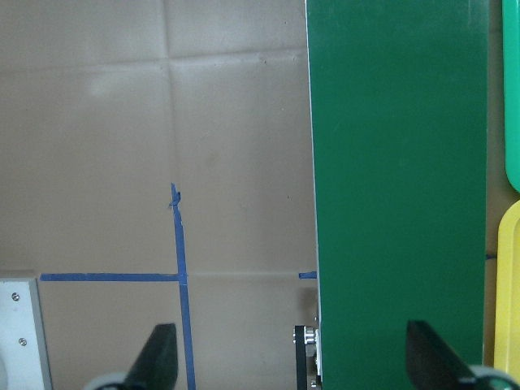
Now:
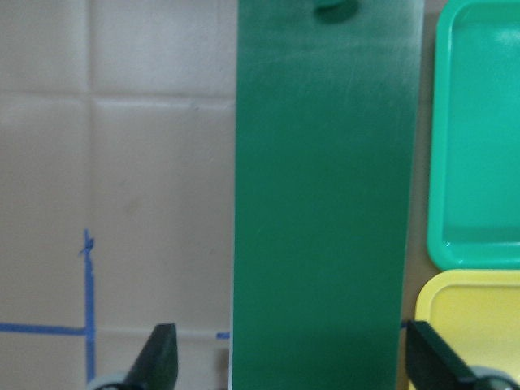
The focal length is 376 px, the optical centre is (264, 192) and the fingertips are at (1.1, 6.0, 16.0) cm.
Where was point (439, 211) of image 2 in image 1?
[515, 135]
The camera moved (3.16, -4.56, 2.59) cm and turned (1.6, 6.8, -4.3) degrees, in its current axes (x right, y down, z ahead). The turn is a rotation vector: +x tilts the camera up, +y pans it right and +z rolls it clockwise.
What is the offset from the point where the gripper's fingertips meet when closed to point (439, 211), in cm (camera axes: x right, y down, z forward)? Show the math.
In image 1: (515, 135)
Lens distortion: small
Corrected for the turn = (515, 135) rotated by (-1.6, -6.8, 4.3) degrees = (457, 165)
Parallax in y = 165 - 211 = -46 px
Pixels from centre = 165 - 192 = -27 px
Depth = (focal length * move down - pixels from centre * move ahead) / parallax = (376 * (-4.56) - (-27) * 2.59) / (-46) = (-1714.56 - (-69.93)) / (-46) = -1644.63 / (-46) = 35.8 cm
Right of the camera = (x - centre x) * depth / focal length = (439 - 264) * 35.8 / 376 = 16.7 cm
Down from the camera = (y - centre y) * depth / focal length = (211 - 192) * 35.8 / 376 = 1.8 cm
Offset = (right, down, depth) - fingertips = (16.7, 1.8, 35.8) - (1.1, 6.0, 16.0) = (15.6, -4.2, 19.8) cm
Between the fingers? no
